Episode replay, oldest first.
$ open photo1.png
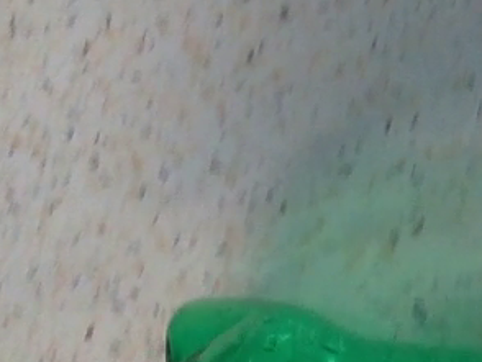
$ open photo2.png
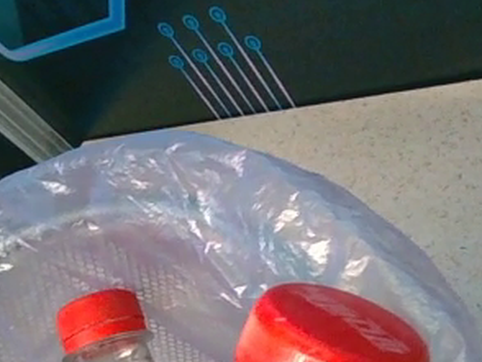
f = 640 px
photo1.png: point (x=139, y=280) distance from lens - 18.1 cm
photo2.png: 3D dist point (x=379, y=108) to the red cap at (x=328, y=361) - 56.1 cm
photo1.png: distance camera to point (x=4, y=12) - 21.6 cm
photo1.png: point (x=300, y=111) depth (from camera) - 17.6 cm
